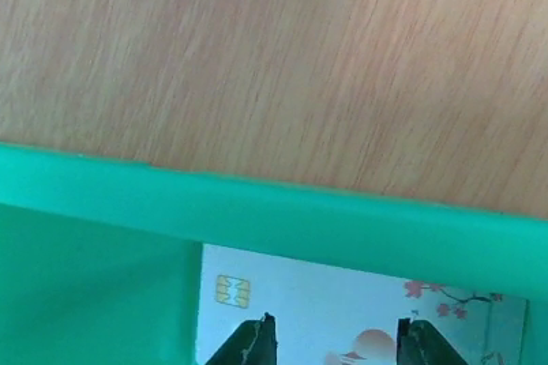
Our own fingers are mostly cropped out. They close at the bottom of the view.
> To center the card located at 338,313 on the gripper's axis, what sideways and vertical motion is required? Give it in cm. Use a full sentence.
The sideways and vertical offset from the gripper's axis to the card located at 338,313 is 0.1cm right and 3.4cm down.
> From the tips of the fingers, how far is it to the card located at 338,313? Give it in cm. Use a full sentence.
The straight-line distance between the gripper tips and the card located at 338,313 is 5.8cm.
